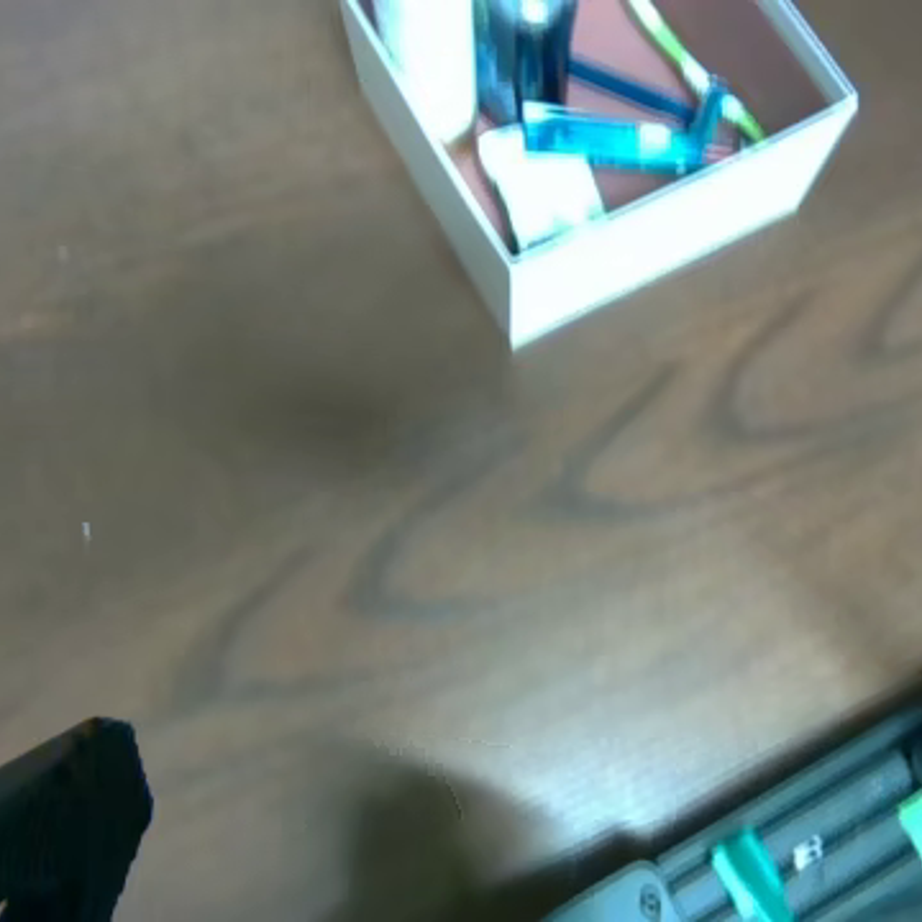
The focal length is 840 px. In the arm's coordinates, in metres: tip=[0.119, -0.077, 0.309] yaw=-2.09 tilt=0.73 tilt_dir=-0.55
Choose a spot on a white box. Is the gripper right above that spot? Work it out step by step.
White box: at (549, 283)
Where the gripper would land: (497, 714)
Gap right in the picture ≈ 0.021 m
Gap up in the picture ≈ 0.197 m
Picture right, in the arm's axes = (cos(yaw), sin(yaw)) = (cos(-2.09), sin(-2.09)) = (-0.496, -0.868)
Picture up, in the arm's axes = (-sin(yaw), cos(yaw)) = (0.868, -0.496)
Move = gap right * picture right + gap up * picture up = 0.021 * (-0.496, -0.868) + 0.197 * (0.868, -0.496) = (0.161, -0.116) m
Goal = tip + move = (0.119, -0.077) + (0.161, -0.116) = (0.280, -0.193) m
Distance to move = sqrt(0.161^2 + (-0.116)^2) = 0.198 m
Lined up (within 0.02 m)? 0.198 >= 0.02, so no
